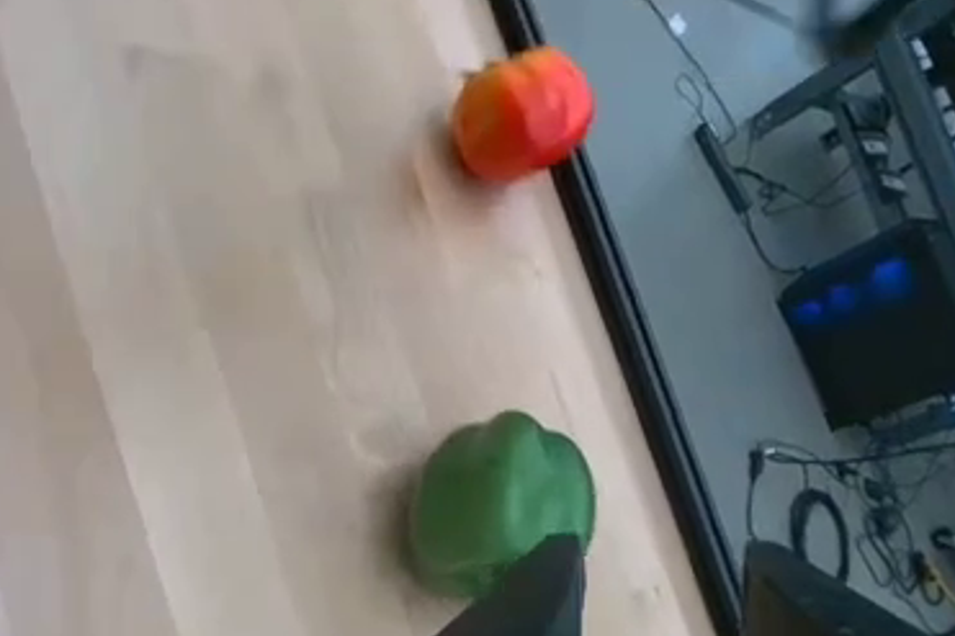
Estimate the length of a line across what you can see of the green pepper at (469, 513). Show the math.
Real size ≈ 8.8 cm
Endpoints: (404, 547), (583, 456)
Apparent size = √((583 - 404)² + (547 - 456)²) = 201 px
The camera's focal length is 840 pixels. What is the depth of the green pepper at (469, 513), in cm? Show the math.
Distance from the camera = focal length × real size / apparent size = 840 × 8.8 / 201 = 36.8 cm
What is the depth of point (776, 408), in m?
2.337
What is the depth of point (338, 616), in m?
0.347
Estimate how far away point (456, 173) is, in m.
0.482
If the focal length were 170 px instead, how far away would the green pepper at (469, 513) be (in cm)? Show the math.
Distance from the camera = focal length × real size / apparent size = 170 × 8.8 / 201 = 7.4 cm
